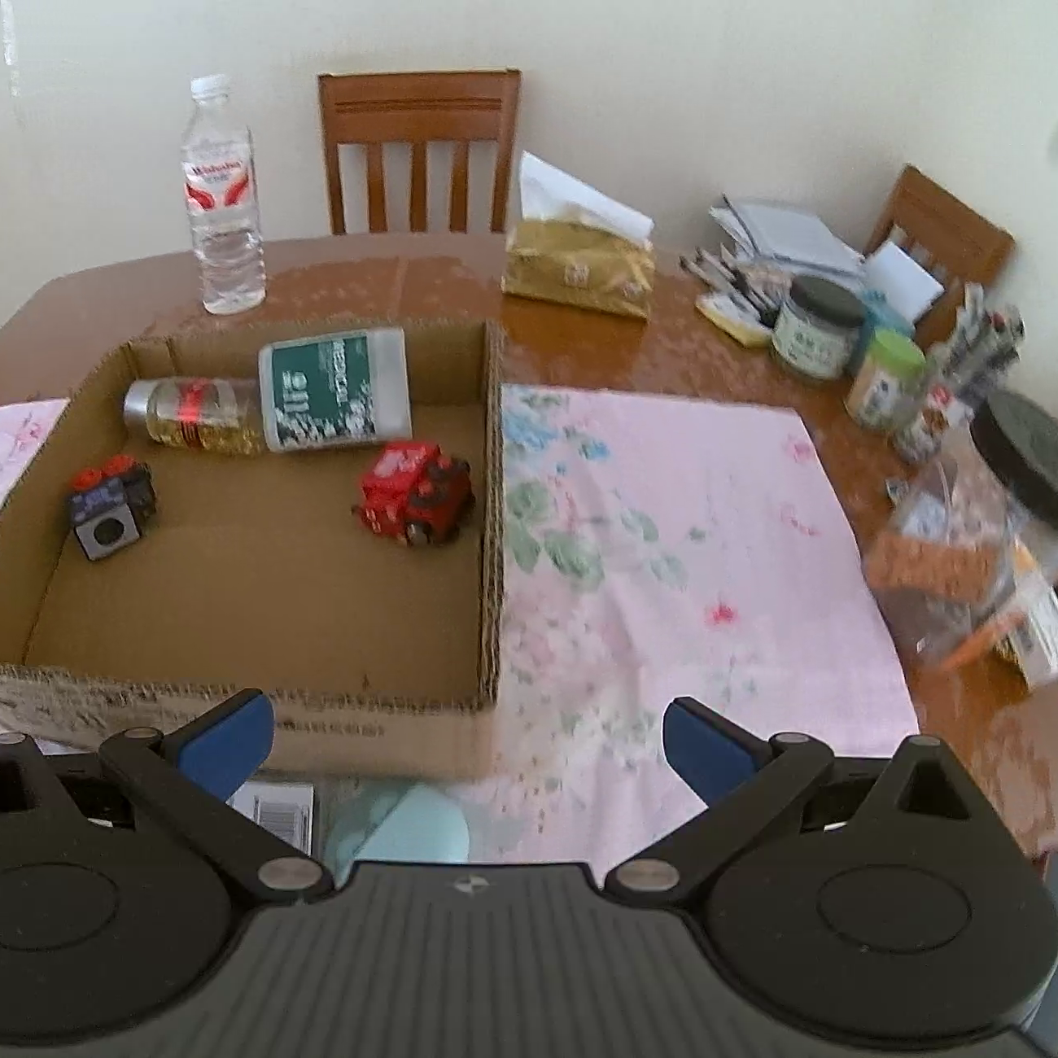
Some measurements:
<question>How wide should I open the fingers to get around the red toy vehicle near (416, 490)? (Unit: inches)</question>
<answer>2.1 in.</answer>
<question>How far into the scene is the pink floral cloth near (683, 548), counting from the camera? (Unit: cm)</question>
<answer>32.6 cm.</answer>
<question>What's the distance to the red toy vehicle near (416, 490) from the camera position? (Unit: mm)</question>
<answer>286 mm.</answer>
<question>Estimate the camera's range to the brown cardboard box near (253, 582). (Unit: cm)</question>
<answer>28.5 cm.</answer>
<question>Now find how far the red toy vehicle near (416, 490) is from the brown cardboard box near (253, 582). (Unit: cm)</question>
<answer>9.2 cm.</answer>
